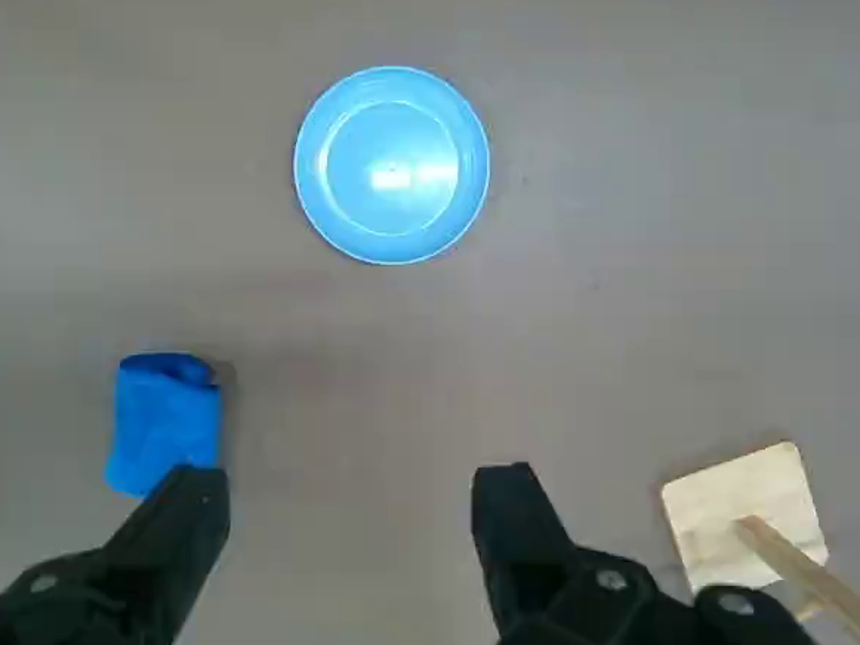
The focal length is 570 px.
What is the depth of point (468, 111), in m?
0.573
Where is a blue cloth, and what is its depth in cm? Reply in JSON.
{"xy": [168, 414], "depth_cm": 59.6}
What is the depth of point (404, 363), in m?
0.628
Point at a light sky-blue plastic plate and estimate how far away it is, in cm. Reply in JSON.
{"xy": [391, 150], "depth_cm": 59.3}
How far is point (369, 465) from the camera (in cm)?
64.4
